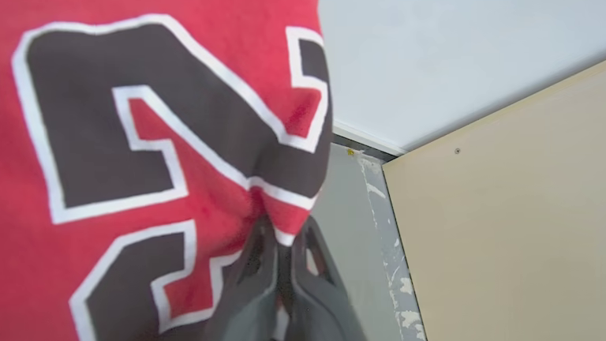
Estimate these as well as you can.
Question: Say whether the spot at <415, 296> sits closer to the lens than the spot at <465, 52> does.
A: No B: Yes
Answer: A: No

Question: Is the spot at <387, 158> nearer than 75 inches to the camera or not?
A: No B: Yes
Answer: B: Yes

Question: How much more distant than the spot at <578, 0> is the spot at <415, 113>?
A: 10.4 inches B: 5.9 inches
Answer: A: 10.4 inches

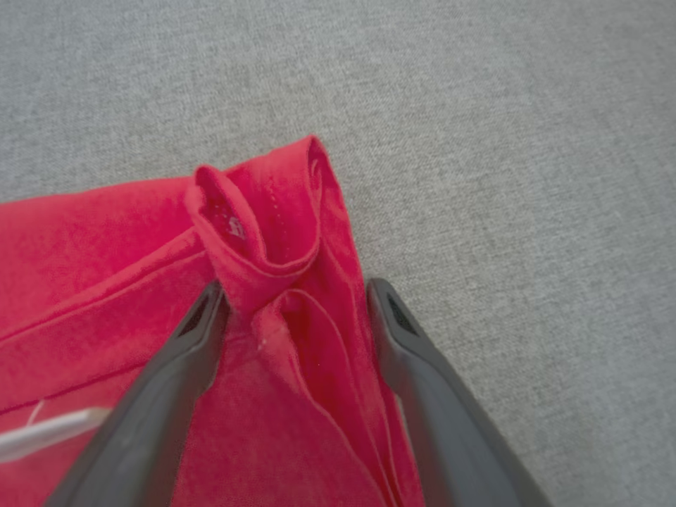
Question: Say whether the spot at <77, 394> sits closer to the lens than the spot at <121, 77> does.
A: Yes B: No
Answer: A: Yes

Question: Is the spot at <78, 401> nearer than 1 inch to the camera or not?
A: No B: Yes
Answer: A: No

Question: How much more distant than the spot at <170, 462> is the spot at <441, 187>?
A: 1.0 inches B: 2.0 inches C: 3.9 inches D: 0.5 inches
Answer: B: 2.0 inches

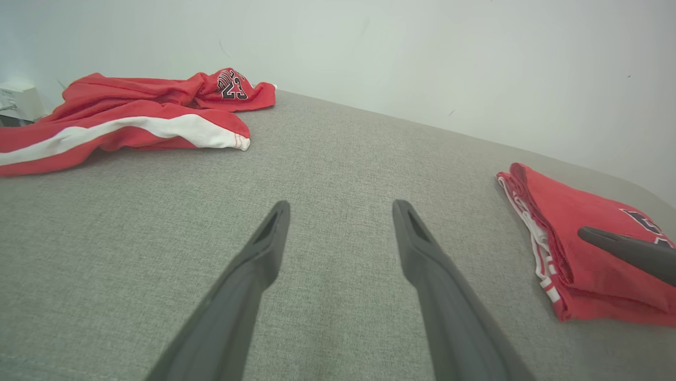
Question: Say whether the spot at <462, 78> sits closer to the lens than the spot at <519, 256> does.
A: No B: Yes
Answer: A: No

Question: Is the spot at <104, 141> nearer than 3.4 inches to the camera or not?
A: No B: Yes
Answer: A: No

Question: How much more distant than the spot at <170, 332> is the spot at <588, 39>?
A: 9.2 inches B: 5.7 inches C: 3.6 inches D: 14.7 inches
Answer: D: 14.7 inches

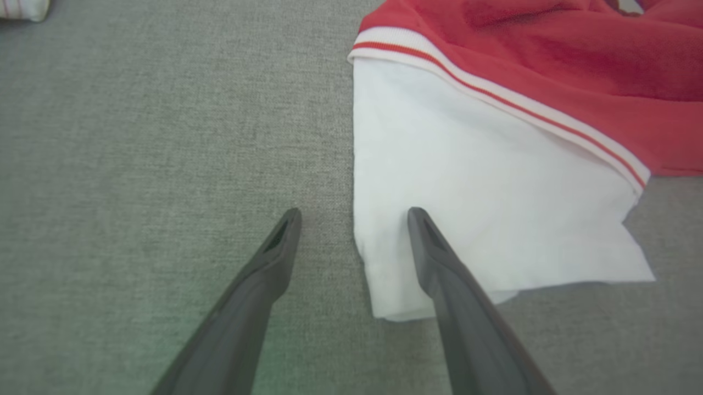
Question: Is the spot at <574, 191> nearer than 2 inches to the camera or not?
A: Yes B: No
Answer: B: No

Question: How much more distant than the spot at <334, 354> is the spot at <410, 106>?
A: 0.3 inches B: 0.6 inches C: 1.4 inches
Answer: C: 1.4 inches

